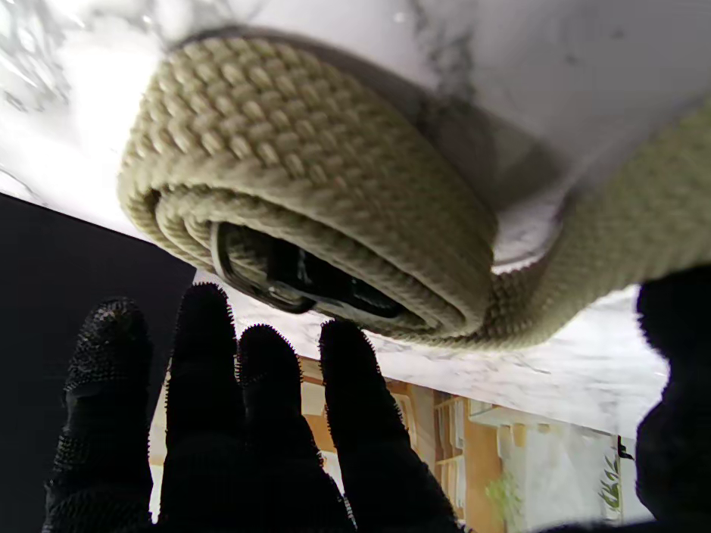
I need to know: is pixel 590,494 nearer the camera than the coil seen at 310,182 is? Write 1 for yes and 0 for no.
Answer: 0
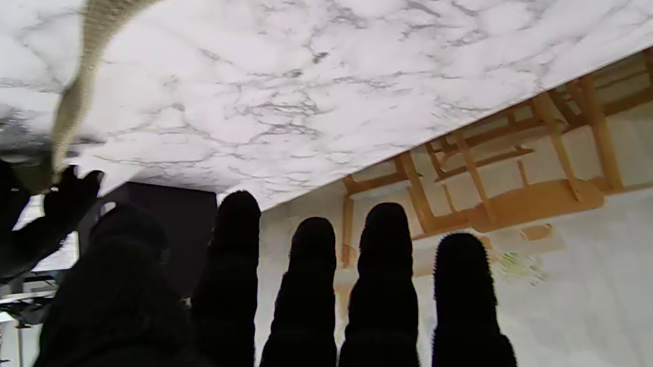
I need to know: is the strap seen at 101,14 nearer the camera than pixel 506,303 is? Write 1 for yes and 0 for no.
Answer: 1
